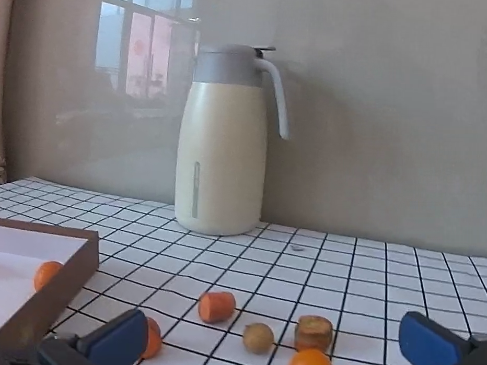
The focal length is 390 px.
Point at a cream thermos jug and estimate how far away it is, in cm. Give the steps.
Location: (221, 150)
Edge pixels: (222, 234), (244, 45)
Size in pixels = sqrt((244 - 222)^2 + (234 - 45)^2) = 190 px
True size ≈ 26.6 cm
Depth = focal length * true size / size in pixels = 390 * 26.6 / 190 = 54.6 cm
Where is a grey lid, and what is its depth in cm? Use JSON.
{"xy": [230, 63], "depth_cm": 49.2}
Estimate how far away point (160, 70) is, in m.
0.632
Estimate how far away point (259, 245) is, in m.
0.540
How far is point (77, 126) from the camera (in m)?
0.705
